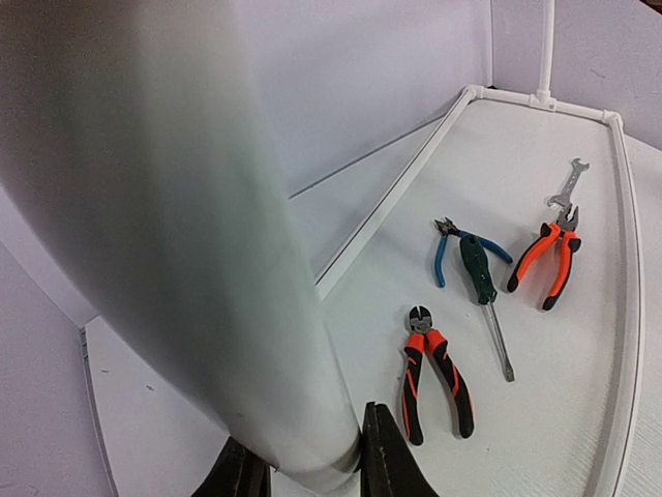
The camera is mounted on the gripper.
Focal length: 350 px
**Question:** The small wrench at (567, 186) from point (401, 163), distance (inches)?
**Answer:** It's about 11.9 inches.

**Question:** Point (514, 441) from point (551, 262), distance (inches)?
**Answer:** It's about 9.5 inches.

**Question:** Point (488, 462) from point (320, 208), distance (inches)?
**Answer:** It's about 17.3 inches.

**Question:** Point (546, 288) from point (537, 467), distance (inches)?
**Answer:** It's about 8.5 inches.

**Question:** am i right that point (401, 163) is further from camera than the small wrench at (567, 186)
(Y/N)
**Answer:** Y

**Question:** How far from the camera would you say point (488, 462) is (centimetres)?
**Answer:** Close to 25.5 centimetres.

